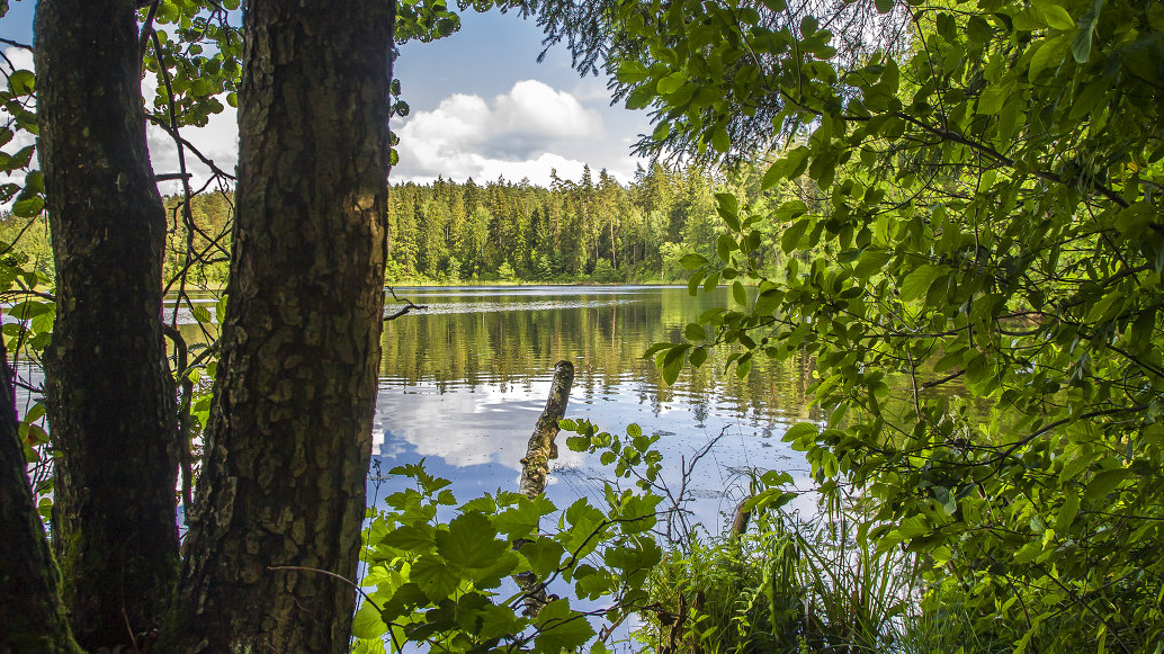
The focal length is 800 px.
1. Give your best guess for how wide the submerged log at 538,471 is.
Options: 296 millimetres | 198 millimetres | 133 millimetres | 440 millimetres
133 millimetres
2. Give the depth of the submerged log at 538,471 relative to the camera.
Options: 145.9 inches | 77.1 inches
145.9 inches
